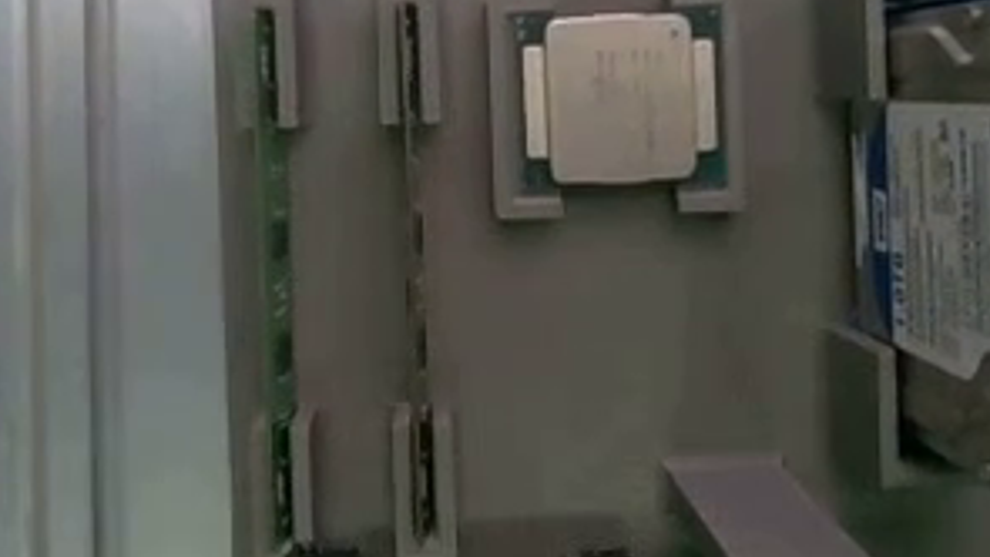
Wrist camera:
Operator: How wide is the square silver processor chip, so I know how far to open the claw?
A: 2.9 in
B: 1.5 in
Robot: B
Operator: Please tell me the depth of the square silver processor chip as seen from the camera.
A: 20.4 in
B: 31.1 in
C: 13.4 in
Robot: C
